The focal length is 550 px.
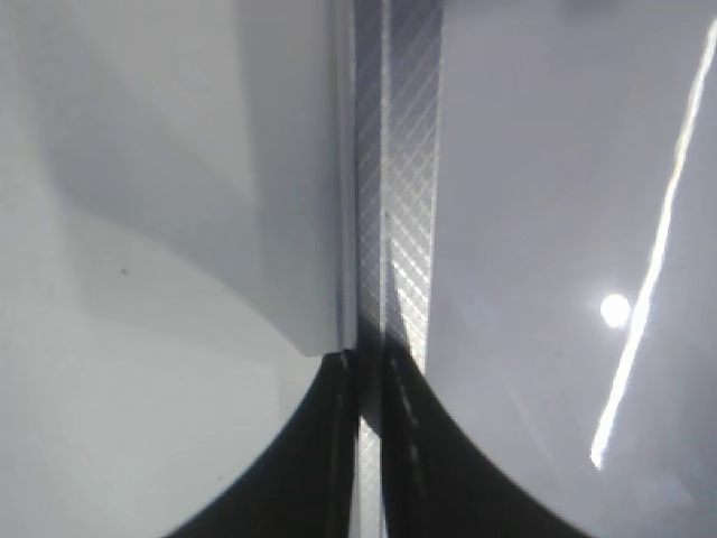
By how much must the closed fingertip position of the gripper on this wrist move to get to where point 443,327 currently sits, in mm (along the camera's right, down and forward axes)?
(22, -12, 44)

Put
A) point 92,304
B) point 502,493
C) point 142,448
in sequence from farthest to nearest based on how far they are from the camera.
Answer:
point 142,448, point 92,304, point 502,493

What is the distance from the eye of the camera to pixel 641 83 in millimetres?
144

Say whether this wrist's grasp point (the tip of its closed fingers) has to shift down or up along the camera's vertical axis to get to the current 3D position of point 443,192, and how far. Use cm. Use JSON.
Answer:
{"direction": "up", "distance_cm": 5.1}

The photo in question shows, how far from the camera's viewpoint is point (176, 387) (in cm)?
15.7

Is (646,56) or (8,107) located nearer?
(8,107)

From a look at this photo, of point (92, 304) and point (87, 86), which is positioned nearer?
point (87, 86)

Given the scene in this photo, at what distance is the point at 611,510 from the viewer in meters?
0.233

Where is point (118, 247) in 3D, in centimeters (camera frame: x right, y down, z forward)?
(-5.8, -0.1, 13.3)

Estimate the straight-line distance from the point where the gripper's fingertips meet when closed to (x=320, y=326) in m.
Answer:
0.043

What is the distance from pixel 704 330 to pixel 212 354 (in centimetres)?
16.5

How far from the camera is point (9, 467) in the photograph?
0.515 ft

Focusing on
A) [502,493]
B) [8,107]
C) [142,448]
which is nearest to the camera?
[502,493]

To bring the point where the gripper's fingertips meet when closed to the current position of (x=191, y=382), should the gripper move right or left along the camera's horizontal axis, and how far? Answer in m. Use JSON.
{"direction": "left", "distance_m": 0.050}

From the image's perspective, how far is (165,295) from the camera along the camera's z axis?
0.466 feet

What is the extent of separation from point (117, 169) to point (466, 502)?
10.0 cm

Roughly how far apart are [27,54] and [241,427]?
11.5 cm

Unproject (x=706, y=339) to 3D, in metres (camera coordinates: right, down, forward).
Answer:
(0.122, 0.031, 0.195)

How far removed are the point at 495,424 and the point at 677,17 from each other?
0.433ft

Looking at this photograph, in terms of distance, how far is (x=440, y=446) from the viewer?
0.082 meters

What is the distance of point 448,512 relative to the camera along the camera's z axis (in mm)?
66

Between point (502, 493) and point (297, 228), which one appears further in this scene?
point (297, 228)

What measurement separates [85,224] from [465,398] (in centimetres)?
12.3

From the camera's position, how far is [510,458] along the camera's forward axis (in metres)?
0.202

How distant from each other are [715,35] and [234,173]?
0.417ft

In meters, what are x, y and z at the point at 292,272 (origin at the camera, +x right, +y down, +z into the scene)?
(-0.018, 0.006, 0.148)

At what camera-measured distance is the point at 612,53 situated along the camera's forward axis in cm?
13.6
